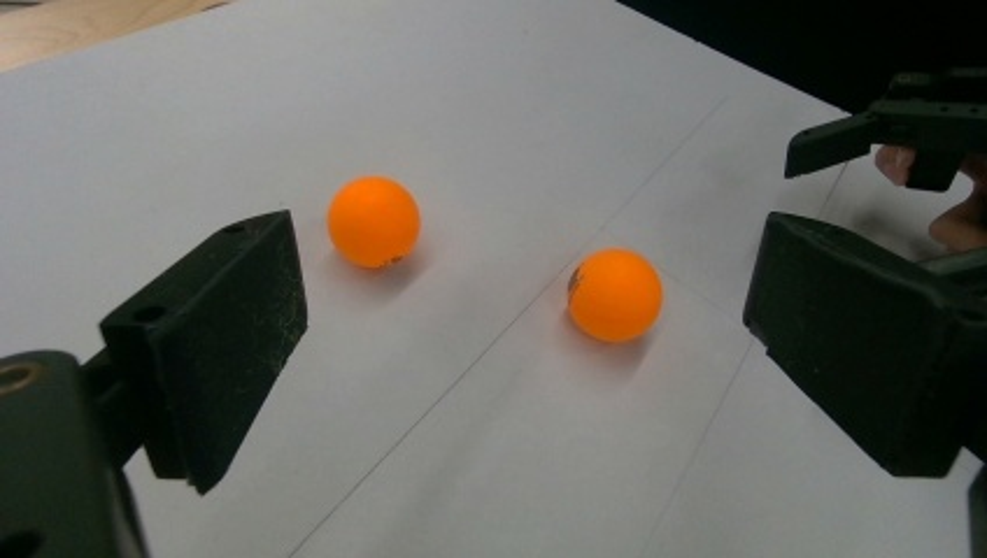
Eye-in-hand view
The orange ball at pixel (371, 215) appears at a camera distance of 20.5 cm.
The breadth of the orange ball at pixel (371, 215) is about 3.8 cm.
